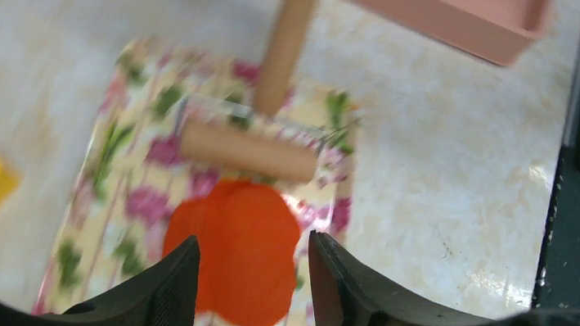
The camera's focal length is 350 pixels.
1. Is the wooden rolling pin seen at (232, 149) on the gripper's line, within 3 cm?
No.
2. Distance from the jaw tips to the wooden rolling pin seen at (232, 149) along the approach axis?
11.6 cm.
